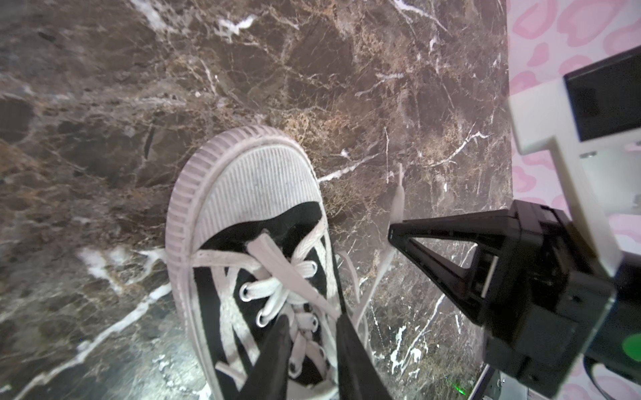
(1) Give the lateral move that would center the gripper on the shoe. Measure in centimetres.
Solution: 3.0 left
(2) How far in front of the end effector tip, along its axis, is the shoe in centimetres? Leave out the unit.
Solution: 3.1
